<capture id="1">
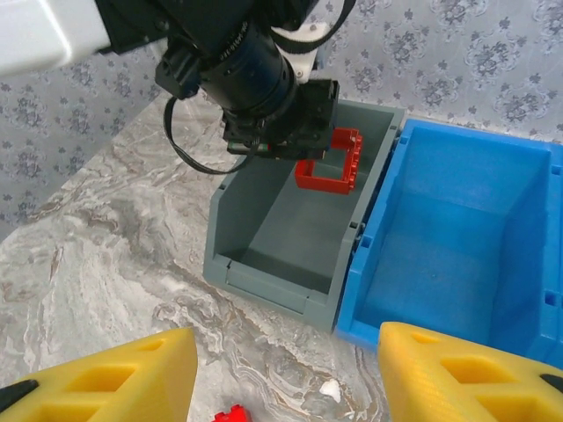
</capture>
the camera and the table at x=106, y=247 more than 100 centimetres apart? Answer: no
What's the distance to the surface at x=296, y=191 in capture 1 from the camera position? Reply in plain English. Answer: The surface at x=296, y=191 in capture 1 sits about 49 centimetres away.
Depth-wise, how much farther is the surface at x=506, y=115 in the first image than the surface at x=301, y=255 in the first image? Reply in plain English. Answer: 7 centimetres farther.
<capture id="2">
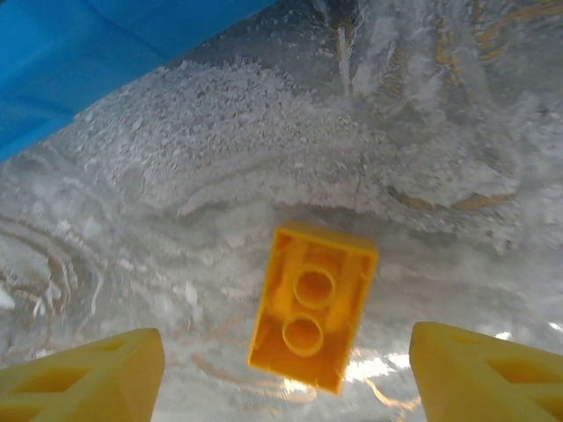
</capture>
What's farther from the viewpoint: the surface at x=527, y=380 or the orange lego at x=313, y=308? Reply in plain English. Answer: My answer is the orange lego at x=313, y=308.
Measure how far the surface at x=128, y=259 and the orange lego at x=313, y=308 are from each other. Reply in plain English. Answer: I get 8 centimetres.
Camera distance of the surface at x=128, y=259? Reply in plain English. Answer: That's 14 centimetres.
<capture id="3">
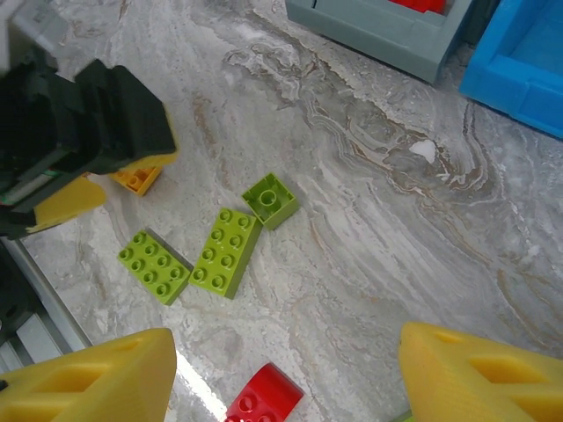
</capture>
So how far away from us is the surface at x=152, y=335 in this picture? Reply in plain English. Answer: I'd estimate 8 centimetres.
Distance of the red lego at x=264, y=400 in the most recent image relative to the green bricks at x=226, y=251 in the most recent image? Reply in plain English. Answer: Close to 10 centimetres.
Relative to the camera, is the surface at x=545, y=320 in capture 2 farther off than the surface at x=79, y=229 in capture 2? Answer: no
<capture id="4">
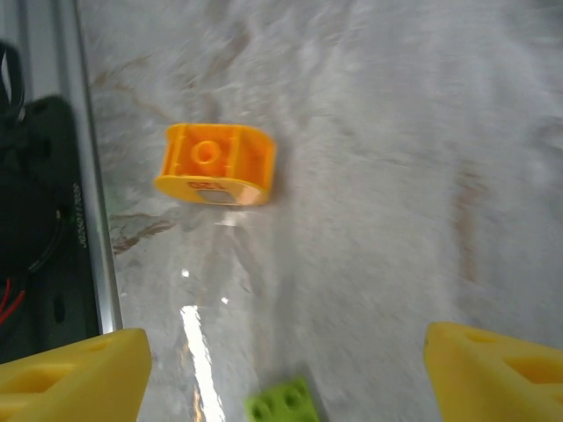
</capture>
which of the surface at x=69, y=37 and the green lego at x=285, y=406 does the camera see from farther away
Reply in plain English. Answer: The surface at x=69, y=37.
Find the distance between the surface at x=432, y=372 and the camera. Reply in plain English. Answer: It's 9 centimetres away.
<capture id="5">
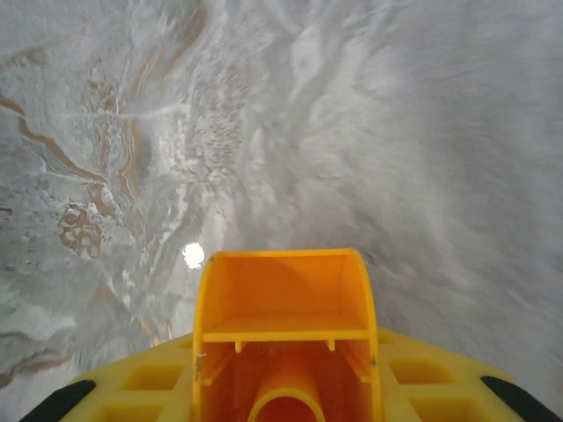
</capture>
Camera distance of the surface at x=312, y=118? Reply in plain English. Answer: The depth is 13 centimetres.
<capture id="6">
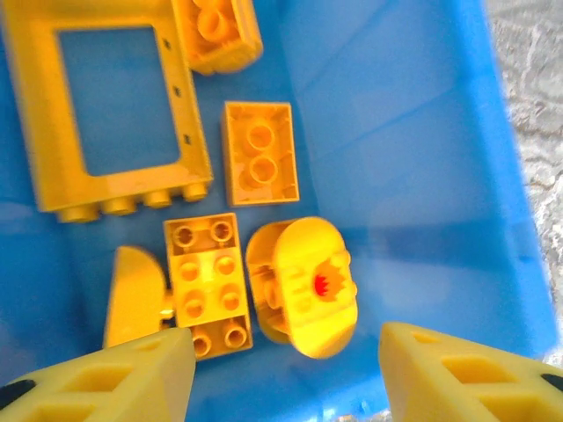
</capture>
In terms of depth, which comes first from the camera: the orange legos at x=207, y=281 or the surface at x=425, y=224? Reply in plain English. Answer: The surface at x=425, y=224 is the nearer one.
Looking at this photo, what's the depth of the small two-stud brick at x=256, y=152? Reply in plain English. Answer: The camera is 16 centimetres from the small two-stud brick at x=256, y=152.
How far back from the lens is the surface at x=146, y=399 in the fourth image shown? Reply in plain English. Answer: That's 18 centimetres.
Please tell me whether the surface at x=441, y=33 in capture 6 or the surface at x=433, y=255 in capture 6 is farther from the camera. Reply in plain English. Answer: the surface at x=433, y=255 in capture 6
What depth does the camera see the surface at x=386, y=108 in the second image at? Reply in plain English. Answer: The depth is 12 centimetres.
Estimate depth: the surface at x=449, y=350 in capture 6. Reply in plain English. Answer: 7 centimetres from the camera.
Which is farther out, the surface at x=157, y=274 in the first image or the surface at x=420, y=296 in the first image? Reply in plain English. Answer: It's the surface at x=157, y=274 in the first image.
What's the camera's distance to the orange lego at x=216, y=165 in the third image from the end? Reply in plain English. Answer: 17 centimetres.
